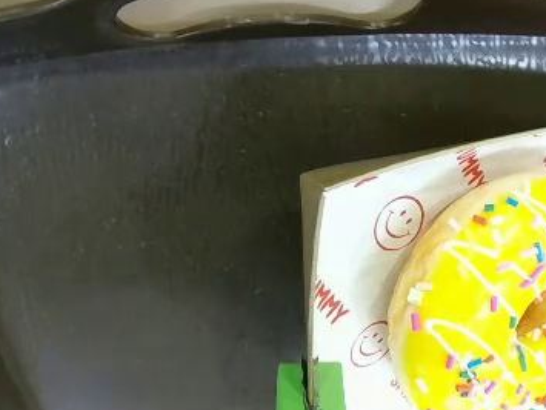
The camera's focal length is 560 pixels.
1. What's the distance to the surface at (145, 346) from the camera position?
21.7 centimetres
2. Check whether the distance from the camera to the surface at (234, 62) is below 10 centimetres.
nope
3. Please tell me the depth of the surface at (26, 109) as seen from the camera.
16.7 centimetres
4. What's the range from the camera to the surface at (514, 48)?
16.9 centimetres
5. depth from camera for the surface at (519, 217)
14.2 centimetres
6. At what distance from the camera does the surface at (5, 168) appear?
17.6 centimetres
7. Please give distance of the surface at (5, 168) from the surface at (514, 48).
17.6 centimetres
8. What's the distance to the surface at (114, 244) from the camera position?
19.4 centimetres
